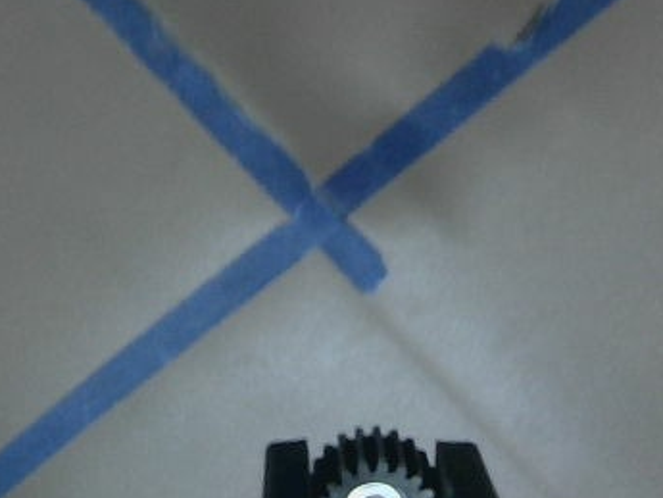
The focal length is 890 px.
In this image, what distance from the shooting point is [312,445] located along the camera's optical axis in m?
0.212

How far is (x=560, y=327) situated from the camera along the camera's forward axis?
0.200 m

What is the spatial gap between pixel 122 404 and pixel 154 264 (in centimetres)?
3.7

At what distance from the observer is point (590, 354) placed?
20.3cm

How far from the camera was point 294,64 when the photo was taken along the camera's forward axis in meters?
0.176

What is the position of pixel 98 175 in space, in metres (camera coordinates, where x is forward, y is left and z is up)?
(0.186, 0.049, 0.015)

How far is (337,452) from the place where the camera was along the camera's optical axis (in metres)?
0.154

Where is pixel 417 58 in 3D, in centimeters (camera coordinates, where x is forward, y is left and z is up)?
(17.6, -1.7, 3.8)

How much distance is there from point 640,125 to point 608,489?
0.089 metres

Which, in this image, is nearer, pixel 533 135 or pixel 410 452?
pixel 410 452

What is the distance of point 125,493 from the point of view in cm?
21.8

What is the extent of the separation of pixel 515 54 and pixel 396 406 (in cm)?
8.4

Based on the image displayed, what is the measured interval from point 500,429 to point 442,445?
0.184 ft

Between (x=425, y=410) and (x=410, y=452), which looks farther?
(x=425, y=410)

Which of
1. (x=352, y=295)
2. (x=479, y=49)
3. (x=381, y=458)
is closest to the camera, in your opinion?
(x=381, y=458)

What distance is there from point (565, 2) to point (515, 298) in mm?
65

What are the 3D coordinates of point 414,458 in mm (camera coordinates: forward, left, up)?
(155, -14, -35)

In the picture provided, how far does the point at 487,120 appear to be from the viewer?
0.181m

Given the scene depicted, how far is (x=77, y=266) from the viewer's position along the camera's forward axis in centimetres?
19.4

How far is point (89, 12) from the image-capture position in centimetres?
17.2

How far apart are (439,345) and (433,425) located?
0.021 metres

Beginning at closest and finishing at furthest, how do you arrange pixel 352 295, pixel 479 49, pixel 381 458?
1. pixel 381 458
2. pixel 479 49
3. pixel 352 295

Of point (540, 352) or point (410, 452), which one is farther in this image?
point (540, 352)
